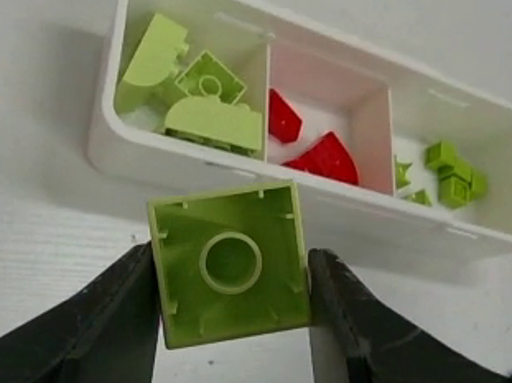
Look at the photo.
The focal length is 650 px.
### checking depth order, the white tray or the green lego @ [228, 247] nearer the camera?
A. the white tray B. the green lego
B. the green lego

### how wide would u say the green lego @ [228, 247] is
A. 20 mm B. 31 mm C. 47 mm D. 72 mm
B. 31 mm

